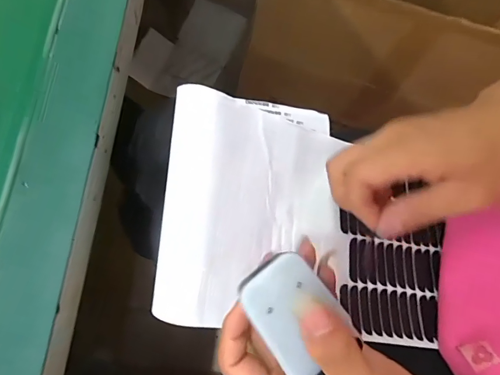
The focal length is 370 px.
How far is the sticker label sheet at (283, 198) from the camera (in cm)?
30.8
